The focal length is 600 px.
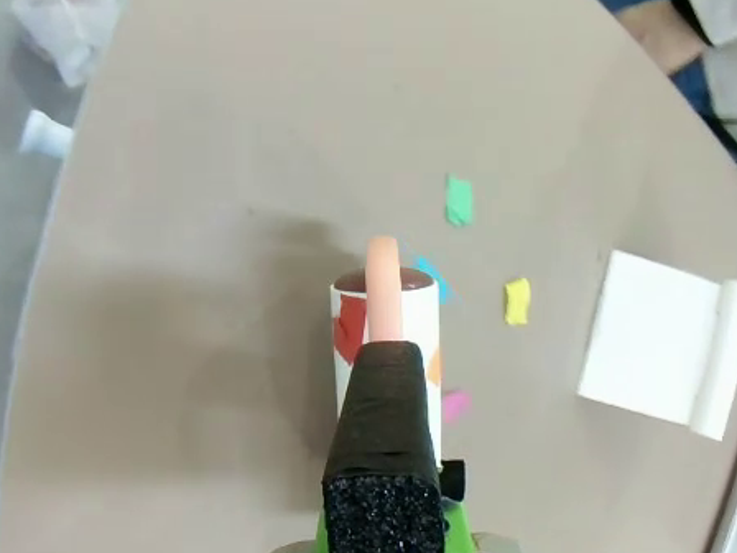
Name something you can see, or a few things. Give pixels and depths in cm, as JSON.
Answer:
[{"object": "lint roller", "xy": [385, 341], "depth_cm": 17.3}, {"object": "scraps", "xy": [459, 201], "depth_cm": 30.9}]

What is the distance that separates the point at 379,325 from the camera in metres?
0.186

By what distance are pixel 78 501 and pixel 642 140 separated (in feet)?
1.411

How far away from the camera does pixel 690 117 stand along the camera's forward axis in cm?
46.1

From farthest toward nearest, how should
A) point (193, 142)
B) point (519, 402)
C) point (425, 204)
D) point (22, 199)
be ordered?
point (22, 199), point (519, 402), point (425, 204), point (193, 142)

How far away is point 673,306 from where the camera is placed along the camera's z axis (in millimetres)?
380

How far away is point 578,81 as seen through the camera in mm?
362

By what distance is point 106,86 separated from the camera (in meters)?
0.204

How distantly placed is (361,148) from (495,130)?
0.091 m

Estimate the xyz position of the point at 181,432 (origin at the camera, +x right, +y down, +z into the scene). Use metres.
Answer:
(-0.078, 0.064, 0.235)

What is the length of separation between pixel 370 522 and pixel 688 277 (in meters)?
0.370

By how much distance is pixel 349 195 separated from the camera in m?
0.271

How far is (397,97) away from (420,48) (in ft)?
0.102

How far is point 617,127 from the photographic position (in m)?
0.391

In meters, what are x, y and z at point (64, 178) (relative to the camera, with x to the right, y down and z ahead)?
(-0.112, -0.038, 0.200)

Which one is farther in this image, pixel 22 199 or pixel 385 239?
pixel 22 199

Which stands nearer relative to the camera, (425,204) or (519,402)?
(425,204)

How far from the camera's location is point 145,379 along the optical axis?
0.224 meters
